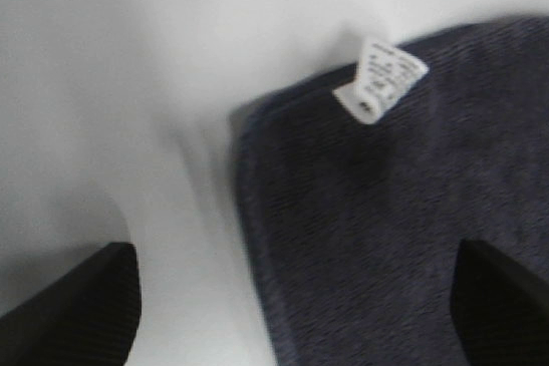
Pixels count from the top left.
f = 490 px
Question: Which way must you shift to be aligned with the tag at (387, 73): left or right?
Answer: right

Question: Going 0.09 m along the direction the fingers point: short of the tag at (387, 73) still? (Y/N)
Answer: N

